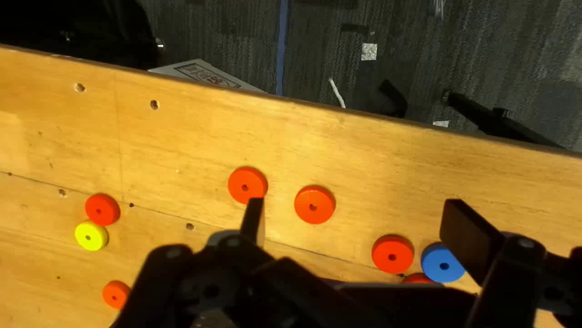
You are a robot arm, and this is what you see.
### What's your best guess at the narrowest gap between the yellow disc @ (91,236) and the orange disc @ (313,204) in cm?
approx. 23 centimetres

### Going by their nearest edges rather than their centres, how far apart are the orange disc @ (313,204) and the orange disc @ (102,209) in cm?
approx. 21 centimetres

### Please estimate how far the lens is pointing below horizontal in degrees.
approx. 66°

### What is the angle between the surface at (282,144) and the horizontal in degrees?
approx. 0°

